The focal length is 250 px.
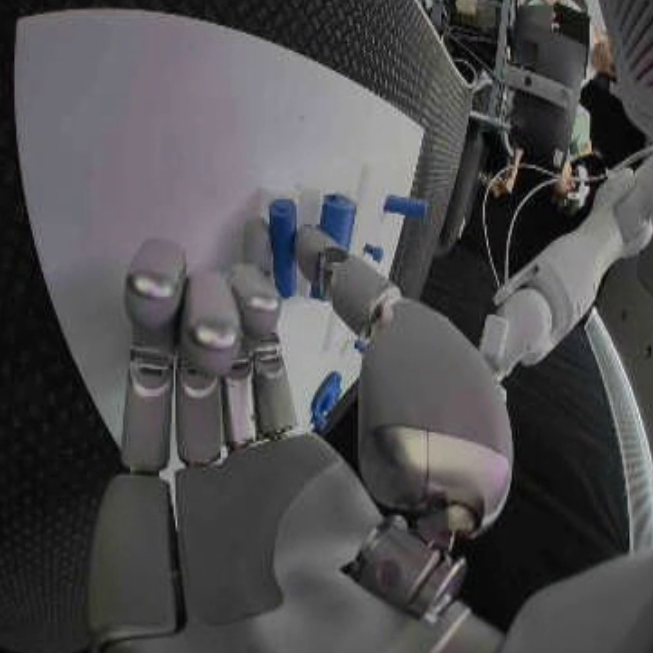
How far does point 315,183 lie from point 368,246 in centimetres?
10.6

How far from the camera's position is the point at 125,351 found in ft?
0.317

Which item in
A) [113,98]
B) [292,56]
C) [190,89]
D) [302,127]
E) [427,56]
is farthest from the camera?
[427,56]

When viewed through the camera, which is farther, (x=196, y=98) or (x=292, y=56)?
(x=292, y=56)

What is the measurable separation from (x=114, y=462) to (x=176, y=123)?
169 mm

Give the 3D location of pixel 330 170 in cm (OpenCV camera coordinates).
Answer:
(0.4, -9.1, 16.4)

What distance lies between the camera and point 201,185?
9.6 centimetres

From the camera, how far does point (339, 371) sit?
1.229 feet

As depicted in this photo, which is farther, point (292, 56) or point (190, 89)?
point (292, 56)

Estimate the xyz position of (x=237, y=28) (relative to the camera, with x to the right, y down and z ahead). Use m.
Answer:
(-0.038, -0.110, 0.071)

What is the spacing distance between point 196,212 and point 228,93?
4.9cm

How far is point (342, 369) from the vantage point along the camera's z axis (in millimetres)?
388

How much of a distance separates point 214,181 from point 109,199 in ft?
0.165

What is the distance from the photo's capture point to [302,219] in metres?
0.162

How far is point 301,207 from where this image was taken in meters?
0.156

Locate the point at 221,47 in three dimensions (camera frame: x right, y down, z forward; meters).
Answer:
(-0.044, -0.098, 0.071)

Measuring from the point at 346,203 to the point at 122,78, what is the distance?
0.444ft

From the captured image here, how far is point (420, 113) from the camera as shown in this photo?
0.257 metres

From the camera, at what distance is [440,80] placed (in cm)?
27.3

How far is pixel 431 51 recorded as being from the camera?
0.220 metres

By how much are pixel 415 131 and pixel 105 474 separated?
0.408 metres

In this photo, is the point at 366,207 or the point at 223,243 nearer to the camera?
the point at 223,243

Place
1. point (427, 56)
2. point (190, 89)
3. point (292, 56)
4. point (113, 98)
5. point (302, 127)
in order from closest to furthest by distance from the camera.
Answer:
1. point (113, 98)
2. point (190, 89)
3. point (292, 56)
4. point (302, 127)
5. point (427, 56)
